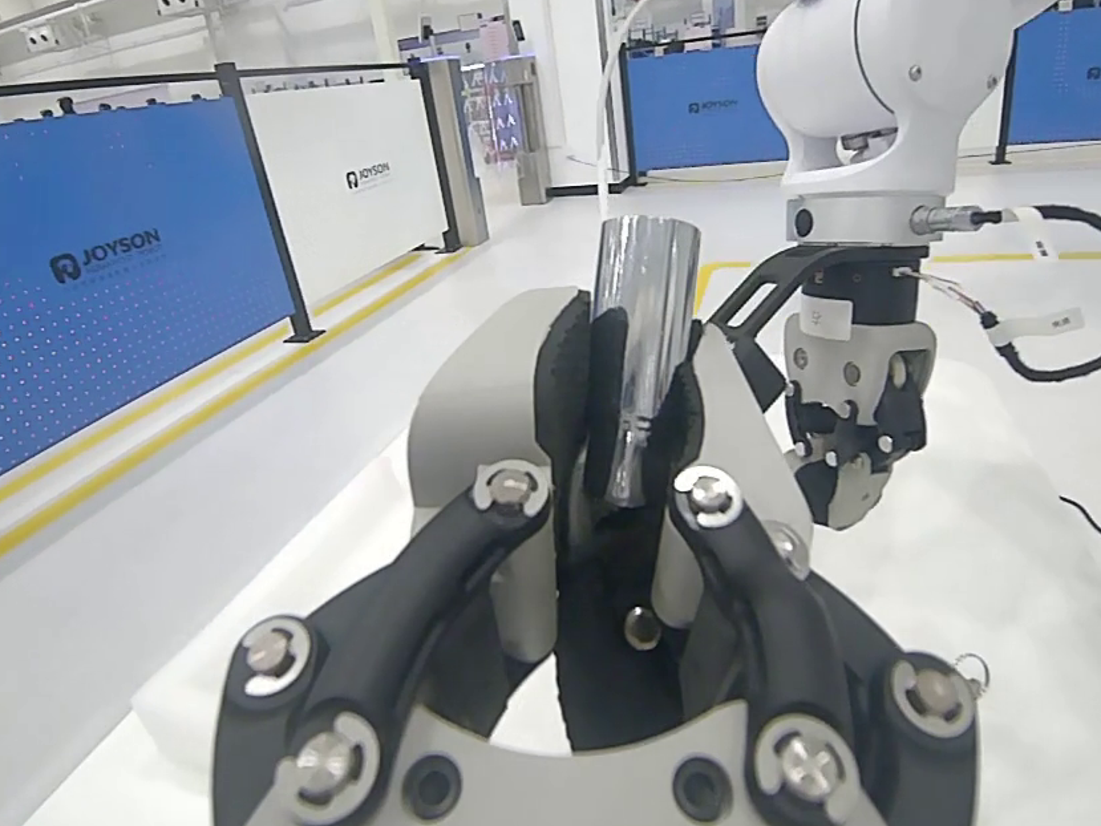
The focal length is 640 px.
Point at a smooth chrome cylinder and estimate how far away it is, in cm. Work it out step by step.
Location: (644, 279)
Endpoints: (617, 505), (654, 216)
Span in the image = √((654 − 617)² + (505 − 216)²) = 291 px
True span ≈ 5.1 cm
Depth = focal length × true span ÷ span in the image = 640 × 5.1 ÷ 291 = 11.2 cm
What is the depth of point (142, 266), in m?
2.190
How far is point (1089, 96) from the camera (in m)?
4.326
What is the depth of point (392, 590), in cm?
7.2
